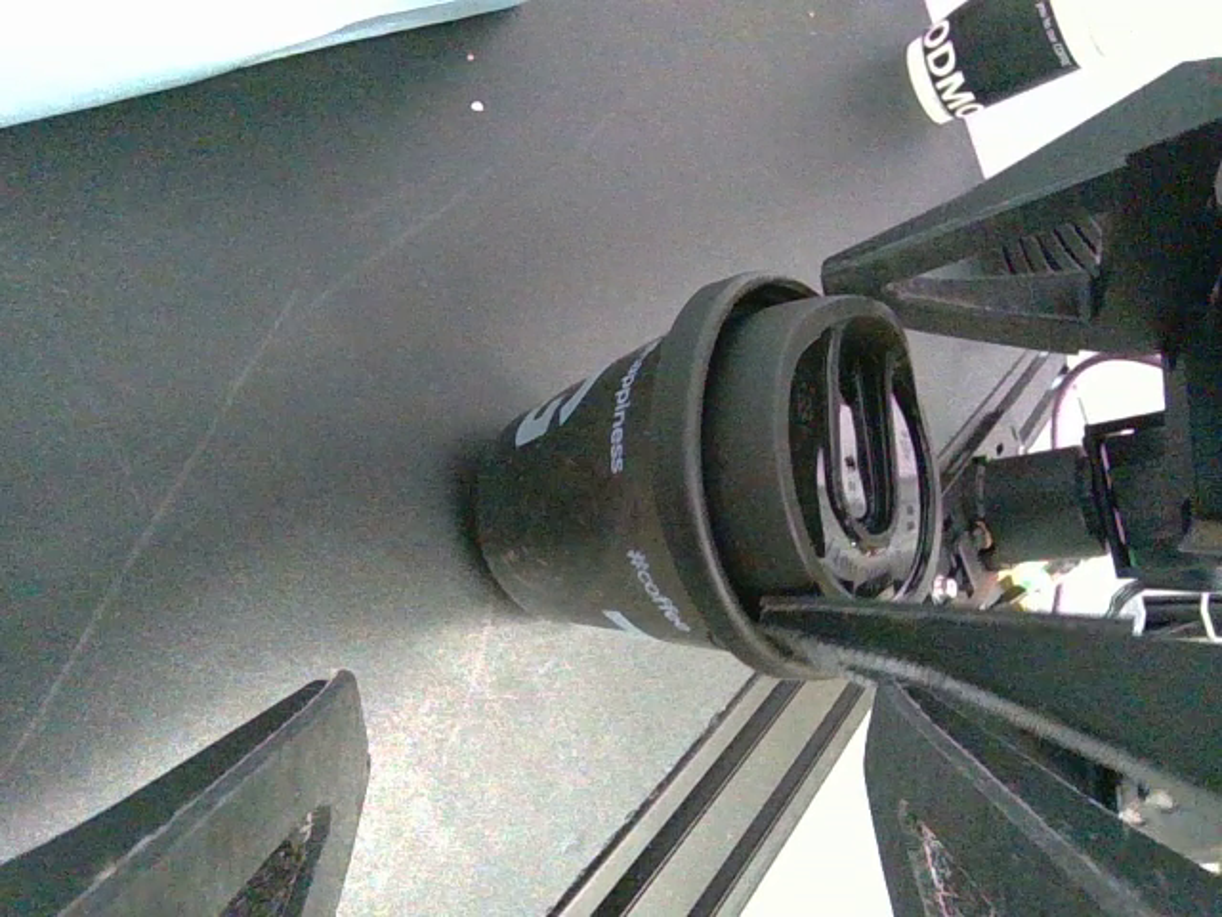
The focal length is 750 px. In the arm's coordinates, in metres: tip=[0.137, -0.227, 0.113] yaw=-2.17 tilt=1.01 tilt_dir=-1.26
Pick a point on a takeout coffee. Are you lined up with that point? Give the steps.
Takeout coffee: pixel (631, 478)
Going straight down, the gripper lands at: (285, 705)
Offset right in the image ≈ 0.031 m
Offset up in the image ≈ 0.044 m
Image right, in the arm's axes = (cos(yaw), sin(yaw)) = (cos(-2.17), sin(-2.17)) = (-0.564, -0.826)
Image up, in the arm's axes = (-sin(yaw), cos(yaw)) = (0.826, -0.564)
Move = offset right × image right + offset up × image up = 0.031 × (-0.564, -0.826) + 0.044 × (0.826, -0.564) = (0.019, -0.050) m
Target = tip + move = (0.137, -0.227) + (0.019, -0.050) = (0.156, -0.277) m
Distance to move = √(0.019² + (-0.050)²) = 0.053 m
Lined up (within 0.02 m)? 0.053 ≥ 0.02, so no
